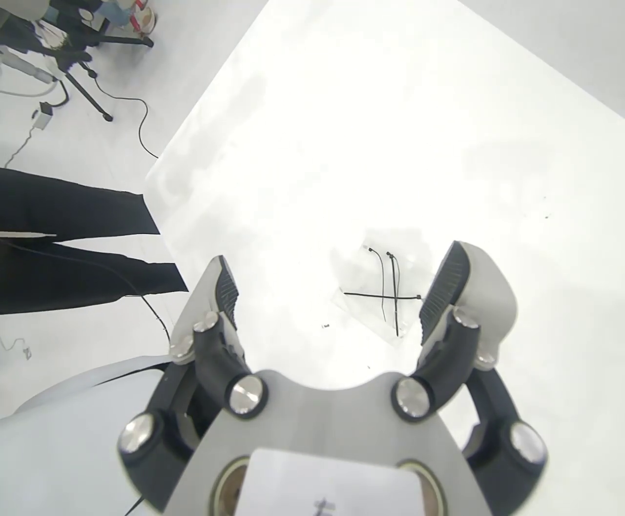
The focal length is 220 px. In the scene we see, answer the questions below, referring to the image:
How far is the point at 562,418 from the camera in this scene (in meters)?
0.214

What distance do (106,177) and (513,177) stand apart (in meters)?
2.381

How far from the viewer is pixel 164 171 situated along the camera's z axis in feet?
1.487

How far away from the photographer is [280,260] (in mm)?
340

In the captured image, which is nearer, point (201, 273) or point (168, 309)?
point (201, 273)

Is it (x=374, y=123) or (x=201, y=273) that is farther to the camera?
(x=201, y=273)

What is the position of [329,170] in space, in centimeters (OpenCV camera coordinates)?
(-0.2, -10.2, 31.5)

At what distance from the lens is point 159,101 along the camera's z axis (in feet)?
4.760

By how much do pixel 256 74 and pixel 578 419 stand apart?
0.607 m

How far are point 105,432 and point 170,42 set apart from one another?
2.089 meters

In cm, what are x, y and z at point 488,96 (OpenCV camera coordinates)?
(17.9, -16.5, 24.8)

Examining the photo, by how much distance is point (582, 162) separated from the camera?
216 millimetres

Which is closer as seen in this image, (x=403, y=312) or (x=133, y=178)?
(x=403, y=312)

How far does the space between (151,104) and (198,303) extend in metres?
2.056

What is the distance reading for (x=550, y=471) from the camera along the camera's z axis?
215mm

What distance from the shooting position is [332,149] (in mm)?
314

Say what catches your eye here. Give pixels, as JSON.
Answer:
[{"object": "zip ties", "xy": [394, 279]}]

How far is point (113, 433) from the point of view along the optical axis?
29.7 cm
